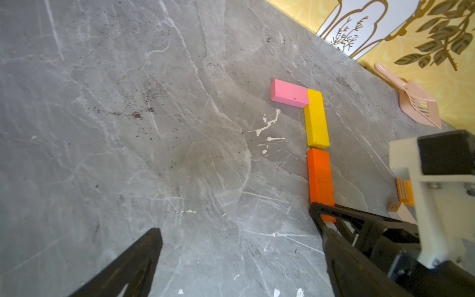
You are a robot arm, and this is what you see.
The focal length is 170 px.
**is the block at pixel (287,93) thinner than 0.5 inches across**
no

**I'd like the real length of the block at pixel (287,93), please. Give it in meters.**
about 0.064 meters

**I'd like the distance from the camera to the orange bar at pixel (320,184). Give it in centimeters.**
about 22.3 centimeters

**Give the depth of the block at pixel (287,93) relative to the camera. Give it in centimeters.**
about 25.4 centimeters

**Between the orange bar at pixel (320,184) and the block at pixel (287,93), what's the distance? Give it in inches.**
about 5.2 inches

